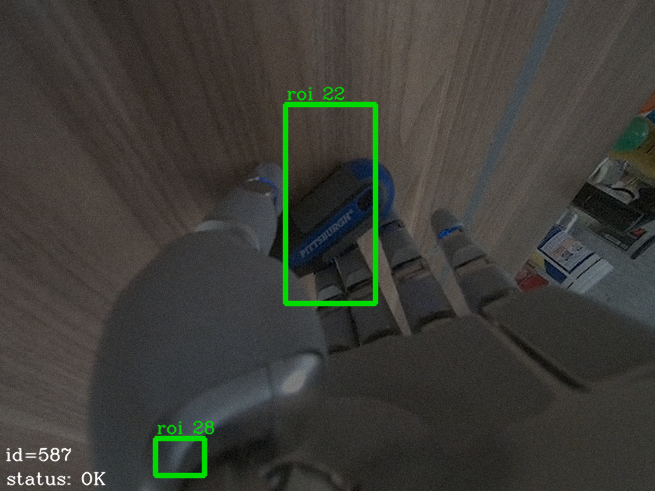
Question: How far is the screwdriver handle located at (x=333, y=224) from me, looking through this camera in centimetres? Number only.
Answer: 14

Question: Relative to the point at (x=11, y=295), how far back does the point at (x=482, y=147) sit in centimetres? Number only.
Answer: 12

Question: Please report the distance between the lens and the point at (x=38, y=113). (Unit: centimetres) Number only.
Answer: 9

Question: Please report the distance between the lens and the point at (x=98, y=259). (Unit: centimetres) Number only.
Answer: 12

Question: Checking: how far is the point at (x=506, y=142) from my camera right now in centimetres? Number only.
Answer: 25

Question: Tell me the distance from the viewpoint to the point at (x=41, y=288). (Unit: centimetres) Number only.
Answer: 12

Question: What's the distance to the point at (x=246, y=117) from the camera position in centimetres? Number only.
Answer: 12

